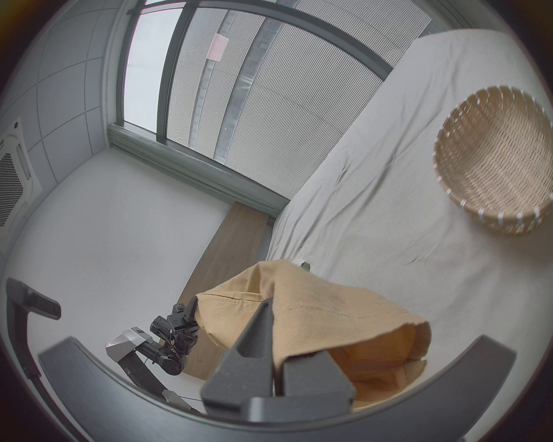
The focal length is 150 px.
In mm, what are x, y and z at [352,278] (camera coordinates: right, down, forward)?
(204, 152, 356)

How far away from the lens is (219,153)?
1.375 meters

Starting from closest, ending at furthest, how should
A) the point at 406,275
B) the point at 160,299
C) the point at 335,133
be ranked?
1. the point at 406,275
2. the point at 160,299
3. the point at 335,133

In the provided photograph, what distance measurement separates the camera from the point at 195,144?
135.2 cm

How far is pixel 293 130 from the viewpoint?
1079mm

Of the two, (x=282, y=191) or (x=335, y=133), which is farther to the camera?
(x=282, y=191)

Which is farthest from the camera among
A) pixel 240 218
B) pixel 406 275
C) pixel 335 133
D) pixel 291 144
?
pixel 240 218

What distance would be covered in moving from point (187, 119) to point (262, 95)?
0.804 metres

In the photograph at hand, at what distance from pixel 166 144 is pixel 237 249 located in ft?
4.623

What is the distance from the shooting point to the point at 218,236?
1.241m

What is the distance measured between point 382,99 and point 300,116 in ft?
1.999

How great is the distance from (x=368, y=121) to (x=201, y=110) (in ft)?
4.407

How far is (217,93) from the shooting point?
0.957m

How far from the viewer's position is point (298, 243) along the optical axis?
0.784 m

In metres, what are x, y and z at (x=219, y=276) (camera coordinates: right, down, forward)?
(-0.421, 0.412, 1.035)

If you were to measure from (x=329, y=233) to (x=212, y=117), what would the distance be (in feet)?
4.522

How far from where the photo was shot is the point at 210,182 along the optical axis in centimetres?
140.1

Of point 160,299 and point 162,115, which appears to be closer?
point 160,299

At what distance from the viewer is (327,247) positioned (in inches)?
20.99

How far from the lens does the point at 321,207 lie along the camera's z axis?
0.736 m

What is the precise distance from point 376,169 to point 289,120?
2.906 feet

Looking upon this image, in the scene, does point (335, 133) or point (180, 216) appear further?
point (180, 216)

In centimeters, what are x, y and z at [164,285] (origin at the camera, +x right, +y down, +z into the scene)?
(-80.0, 45.9, 86.6)
